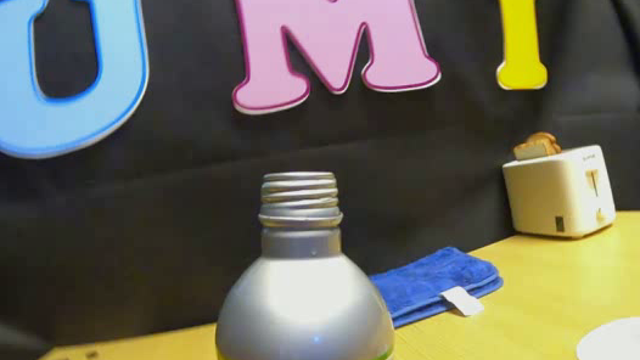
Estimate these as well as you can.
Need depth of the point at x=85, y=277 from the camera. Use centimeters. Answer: 51.3 cm
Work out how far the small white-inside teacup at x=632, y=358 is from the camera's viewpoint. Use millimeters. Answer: 157 mm
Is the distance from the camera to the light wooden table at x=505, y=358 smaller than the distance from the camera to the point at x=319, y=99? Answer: Yes
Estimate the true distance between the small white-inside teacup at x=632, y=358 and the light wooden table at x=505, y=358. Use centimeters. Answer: 14.2 cm
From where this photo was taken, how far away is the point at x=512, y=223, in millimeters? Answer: 748 mm
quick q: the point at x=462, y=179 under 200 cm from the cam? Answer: Yes
